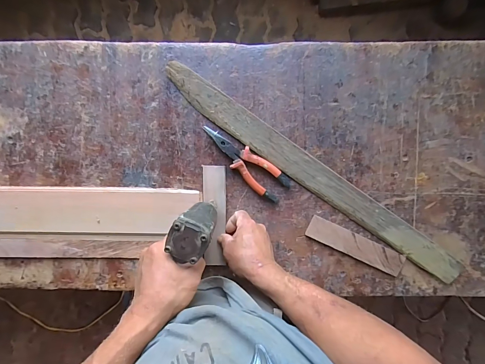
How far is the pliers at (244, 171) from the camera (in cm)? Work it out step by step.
Opposite edges: (211, 129), (285, 187)
True size parallel to the image plane: about 17.4 cm
Apparent size = sqrt((285 - 211)^2 + (187 - 129)^2) = 94 px
Focal length: about 280 px
Depth = focal length * true size / apparent size = 280 * 17.4 / 94 = 51.8 cm
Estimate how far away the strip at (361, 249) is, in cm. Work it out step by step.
Opposite edges: (308, 224), (402, 267)
True size parallel to the image plane: about 19.6 cm
Apparent size = sqrt((402 - 308)^2 + (267 - 224)^2) = 103 px
Depth = focal length * true size / apparent size = 280 * 19.6 / 103 = 53.3 cm
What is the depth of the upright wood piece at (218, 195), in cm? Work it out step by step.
Opposite edges: (213, 165), (215, 265)
True size parallel to the image plane: about 19.1 cm
Apparent size = sqrt((215 - 213)^2 + (265 - 165)^2) = 100 px
Depth = focal length * true size / apparent size = 280 * 19.1 / 100 = 53.5 cm
